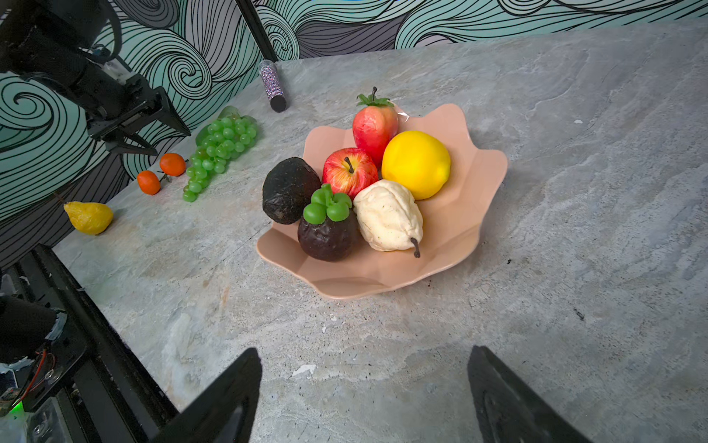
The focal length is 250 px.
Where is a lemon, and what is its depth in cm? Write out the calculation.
Pixel: (416, 157)
Opposite edges: (387, 144), (446, 182)
Size in the image = sqrt((446 - 387)^2 + (182 - 144)^2) = 70 px
Physical size: about 7.3 cm
Depth = focal length * physical size / size in the image = 250 * 7.3 / 70 = 26.1 cm
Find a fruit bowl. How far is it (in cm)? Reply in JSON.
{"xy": [370, 272], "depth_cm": 23.3}
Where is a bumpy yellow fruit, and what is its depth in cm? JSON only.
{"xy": [89, 216], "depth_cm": 44.0}
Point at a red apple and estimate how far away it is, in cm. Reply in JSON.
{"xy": [350, 172], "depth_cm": 26.0}
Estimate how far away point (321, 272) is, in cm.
22.7
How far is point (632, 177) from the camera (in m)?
0.25
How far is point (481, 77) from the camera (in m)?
0.43
